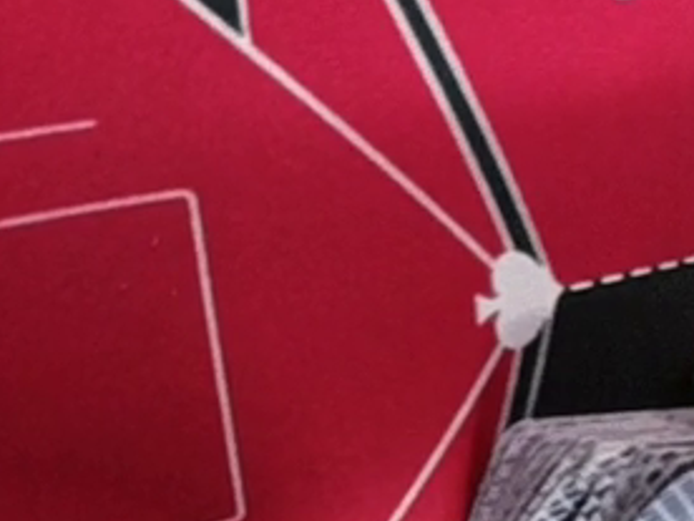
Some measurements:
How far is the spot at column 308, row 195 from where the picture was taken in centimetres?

approximately 11.6 cm

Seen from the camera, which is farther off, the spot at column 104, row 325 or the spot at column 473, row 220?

the spot at column 473, row 220

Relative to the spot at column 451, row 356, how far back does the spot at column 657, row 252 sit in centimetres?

approximately 2.2 cm

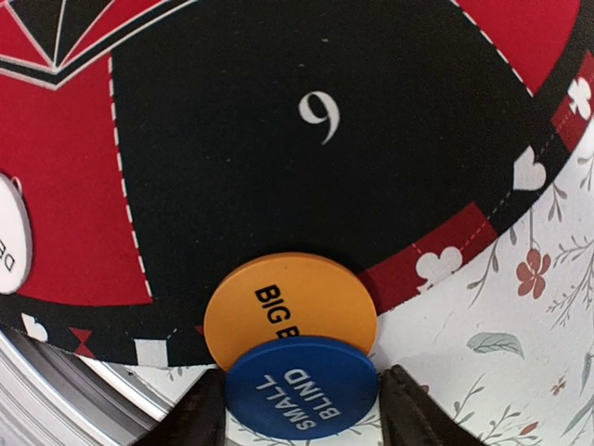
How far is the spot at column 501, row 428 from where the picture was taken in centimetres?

approximately 10.0 cm

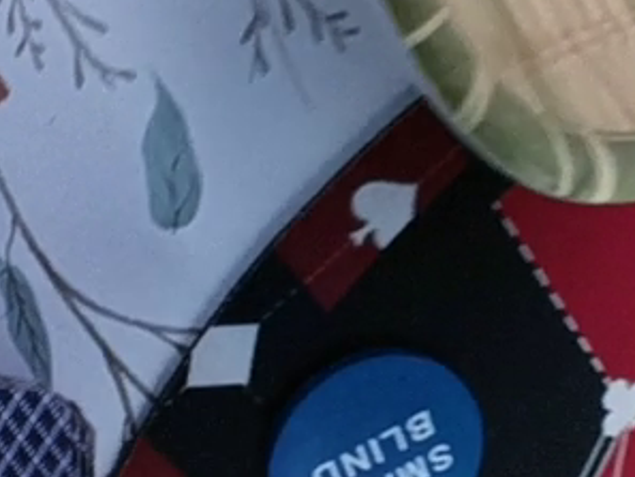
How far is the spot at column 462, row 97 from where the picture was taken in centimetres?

approximately 10.5 cm

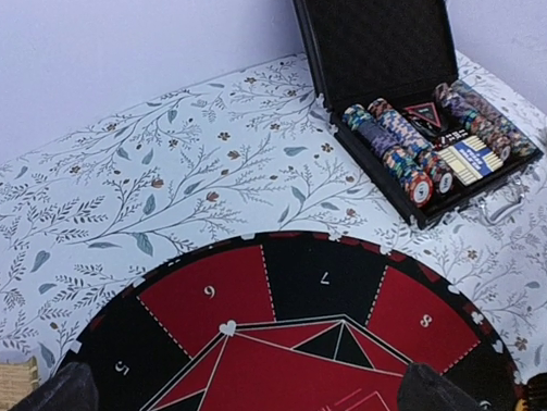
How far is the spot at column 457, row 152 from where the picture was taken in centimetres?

approximately 46.9 cm

